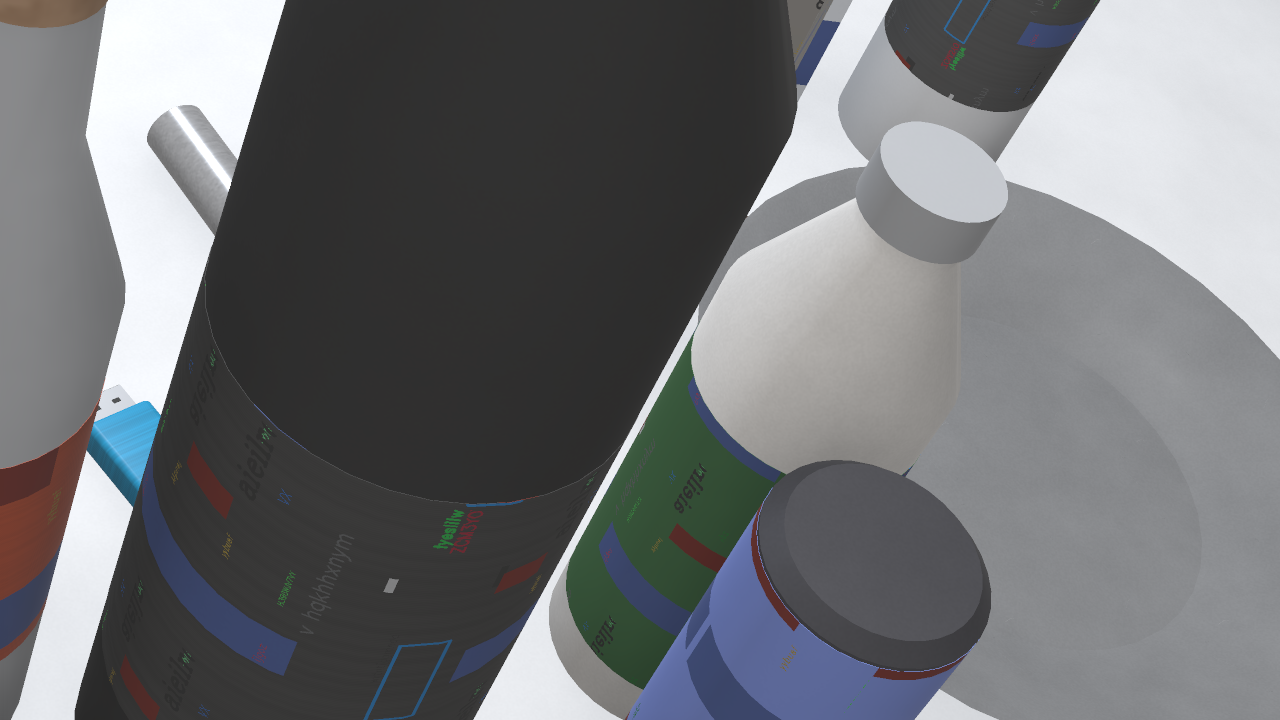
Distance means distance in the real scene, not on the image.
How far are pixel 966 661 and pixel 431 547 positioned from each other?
0.802 ft

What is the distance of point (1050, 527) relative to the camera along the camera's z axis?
66.6cm

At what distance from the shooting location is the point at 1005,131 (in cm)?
74.9

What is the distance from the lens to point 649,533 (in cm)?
52.9

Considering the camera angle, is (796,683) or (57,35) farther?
(796,683)

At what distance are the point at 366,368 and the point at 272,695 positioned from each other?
10.0 cm

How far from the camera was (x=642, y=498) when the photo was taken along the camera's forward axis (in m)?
0.529

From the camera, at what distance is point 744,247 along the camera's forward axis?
67.3cm

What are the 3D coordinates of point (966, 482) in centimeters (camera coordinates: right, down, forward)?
(10.0, 3.7, 66.6)

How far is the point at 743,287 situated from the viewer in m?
0.493

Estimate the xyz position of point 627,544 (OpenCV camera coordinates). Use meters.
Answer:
(-0.003, 0.046, 0.538)

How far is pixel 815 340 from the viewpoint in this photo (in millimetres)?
478

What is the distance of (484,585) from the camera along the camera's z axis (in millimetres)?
420

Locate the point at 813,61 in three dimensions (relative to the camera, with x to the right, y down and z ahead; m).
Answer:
(0.059, -0.101, 0.737)

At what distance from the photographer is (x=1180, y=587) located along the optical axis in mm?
669

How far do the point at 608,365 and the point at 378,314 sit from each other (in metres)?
0.041

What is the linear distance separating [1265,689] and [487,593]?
0.988 ft

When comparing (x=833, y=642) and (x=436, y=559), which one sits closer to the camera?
(x=436, y=559)

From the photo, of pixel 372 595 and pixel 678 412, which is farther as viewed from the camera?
pixel 678 412

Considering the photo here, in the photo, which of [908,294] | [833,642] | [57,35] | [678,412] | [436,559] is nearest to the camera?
[57,35]

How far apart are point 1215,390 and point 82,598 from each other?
0.379 meters

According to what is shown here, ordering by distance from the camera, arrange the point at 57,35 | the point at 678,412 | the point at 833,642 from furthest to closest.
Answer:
1. the point at 678,412
2. the point at 833,642
3. the point at 57,35

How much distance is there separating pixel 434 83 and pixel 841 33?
1.604 ft
